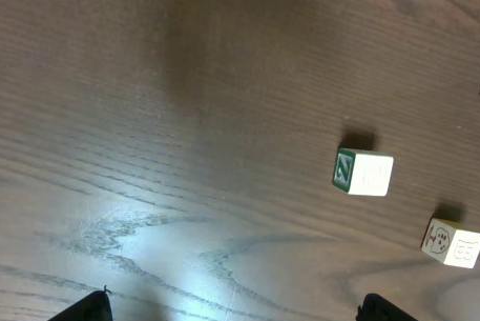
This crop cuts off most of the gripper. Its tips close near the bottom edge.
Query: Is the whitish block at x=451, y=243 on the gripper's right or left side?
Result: right
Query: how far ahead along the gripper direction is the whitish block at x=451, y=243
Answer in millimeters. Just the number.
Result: 152
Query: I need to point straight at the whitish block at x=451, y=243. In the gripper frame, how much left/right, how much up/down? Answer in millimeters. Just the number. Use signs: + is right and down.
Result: [171, 84]
